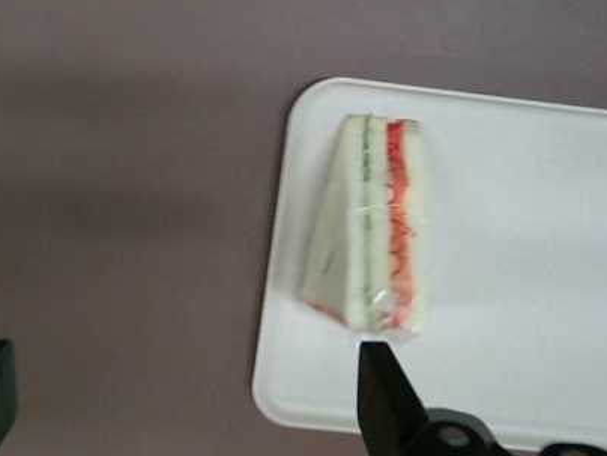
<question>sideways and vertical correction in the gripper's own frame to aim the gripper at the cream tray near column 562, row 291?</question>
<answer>right 0.254 m, down 0.084 m</answer>
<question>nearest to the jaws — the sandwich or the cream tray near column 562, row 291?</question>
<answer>sandwich</answer>
